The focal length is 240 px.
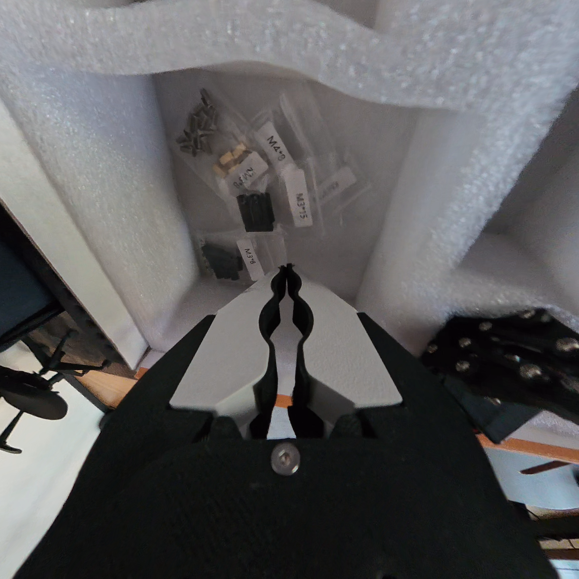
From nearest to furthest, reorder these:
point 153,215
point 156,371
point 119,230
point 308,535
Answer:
point 308,535 → point 156,371 → point 119,230 → point 153,215

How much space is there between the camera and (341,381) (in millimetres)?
70

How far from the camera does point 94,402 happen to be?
9.419 feet

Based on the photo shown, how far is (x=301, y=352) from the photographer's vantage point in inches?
3.11

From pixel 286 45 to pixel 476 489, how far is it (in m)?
0.102

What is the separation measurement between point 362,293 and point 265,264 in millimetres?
67

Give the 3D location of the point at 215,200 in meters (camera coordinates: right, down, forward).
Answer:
(-0.043, -0.052, 0.142)

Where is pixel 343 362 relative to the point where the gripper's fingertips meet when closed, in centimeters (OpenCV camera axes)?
(1.8, 3.6, -7.7)

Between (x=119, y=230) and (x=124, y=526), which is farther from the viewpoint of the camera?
(x=119, y=230)

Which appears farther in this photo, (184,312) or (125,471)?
(184,312)

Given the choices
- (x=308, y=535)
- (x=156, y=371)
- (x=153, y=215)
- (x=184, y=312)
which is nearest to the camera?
(x=308, y=535)

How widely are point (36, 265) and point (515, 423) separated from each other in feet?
1.079

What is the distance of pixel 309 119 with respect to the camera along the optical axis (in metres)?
0.110

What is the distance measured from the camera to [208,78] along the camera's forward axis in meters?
0.107

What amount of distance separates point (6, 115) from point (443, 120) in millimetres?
122

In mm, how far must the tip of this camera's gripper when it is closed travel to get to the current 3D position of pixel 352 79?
105

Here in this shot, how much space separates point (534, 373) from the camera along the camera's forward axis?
2.77 inches

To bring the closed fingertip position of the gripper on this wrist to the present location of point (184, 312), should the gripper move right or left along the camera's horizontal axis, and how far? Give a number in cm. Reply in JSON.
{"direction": "left", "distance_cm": 6.6}

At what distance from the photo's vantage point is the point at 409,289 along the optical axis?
92 mm

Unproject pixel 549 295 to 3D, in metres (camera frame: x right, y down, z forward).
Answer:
(0.094, 0.002, 0.088)

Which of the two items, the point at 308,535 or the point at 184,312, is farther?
the point at 184,312

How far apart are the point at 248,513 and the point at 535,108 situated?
0.330ft

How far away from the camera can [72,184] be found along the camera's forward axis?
0.083 m

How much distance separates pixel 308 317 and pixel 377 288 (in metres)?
0.046

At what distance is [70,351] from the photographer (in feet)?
6.560

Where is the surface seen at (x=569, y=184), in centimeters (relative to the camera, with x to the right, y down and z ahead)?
(11.2, -4.2, 9.7)

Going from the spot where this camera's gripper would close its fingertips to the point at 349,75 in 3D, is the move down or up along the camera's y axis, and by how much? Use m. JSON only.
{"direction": "up", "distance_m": 0.036}
